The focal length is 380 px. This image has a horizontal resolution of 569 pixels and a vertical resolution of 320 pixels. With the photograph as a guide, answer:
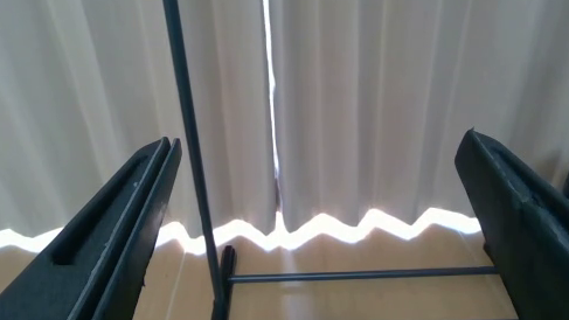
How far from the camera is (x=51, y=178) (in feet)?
3.389

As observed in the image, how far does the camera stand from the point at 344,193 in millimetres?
1084

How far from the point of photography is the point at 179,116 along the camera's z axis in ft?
3.095

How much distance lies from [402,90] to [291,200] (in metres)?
0.422

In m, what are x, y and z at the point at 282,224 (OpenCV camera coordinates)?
(-0.011, 0.194, 1.138)

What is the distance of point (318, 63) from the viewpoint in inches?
35.74

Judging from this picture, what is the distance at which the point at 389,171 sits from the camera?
106.2 cm

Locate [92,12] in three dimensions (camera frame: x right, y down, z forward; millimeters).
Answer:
(-417, -320, 824)

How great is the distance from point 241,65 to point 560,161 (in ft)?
2.970

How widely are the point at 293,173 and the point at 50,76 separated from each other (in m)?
0.641

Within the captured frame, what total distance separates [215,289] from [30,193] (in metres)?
0.615

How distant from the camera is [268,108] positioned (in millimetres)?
953

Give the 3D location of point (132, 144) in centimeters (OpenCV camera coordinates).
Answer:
(-40.2, -4.2, 100.1)

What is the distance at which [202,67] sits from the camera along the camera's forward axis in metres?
0.898

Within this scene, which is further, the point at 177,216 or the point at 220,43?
the point at 177,216

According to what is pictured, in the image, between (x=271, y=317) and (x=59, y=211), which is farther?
(x=59, y=211)

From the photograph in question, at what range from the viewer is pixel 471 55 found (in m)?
0.905

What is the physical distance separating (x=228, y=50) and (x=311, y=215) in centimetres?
52.1

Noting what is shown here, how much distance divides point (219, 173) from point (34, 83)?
0.489 m

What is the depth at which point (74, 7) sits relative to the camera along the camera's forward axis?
0.822 m

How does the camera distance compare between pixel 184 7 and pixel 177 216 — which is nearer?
pixel 184 7
